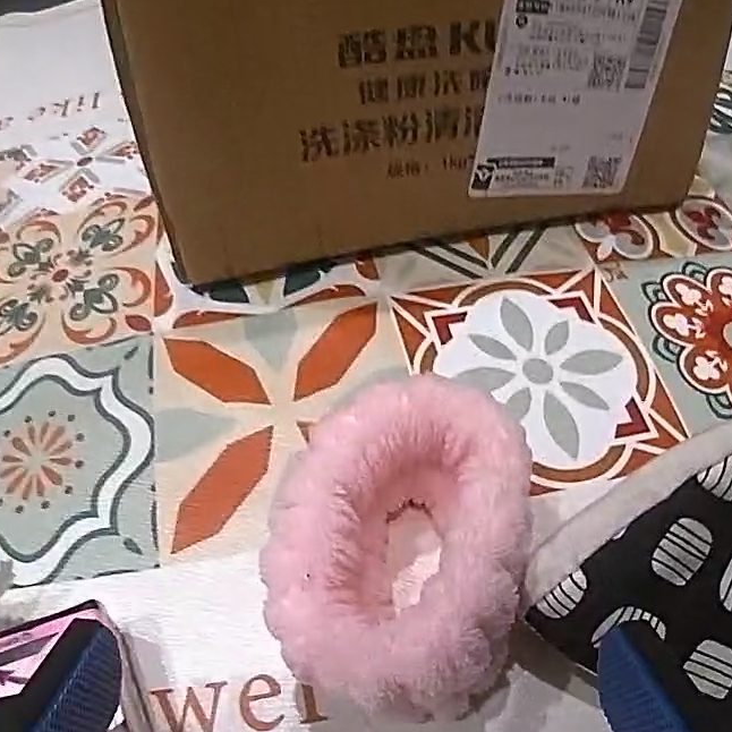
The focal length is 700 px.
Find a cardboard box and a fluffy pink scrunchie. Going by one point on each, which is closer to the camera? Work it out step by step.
Cardboard box: pixel (364, 42), depth ≈ 19.3 cm
Fluffy pink scrunchie: pixel (433, 445), depth ≈ 17.0 cm
Comparison: 17.0 < 19.3
Closer: fluffy pink scrunchie
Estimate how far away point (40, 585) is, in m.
0.20
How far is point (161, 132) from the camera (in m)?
0.20
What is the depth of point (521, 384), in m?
0.23
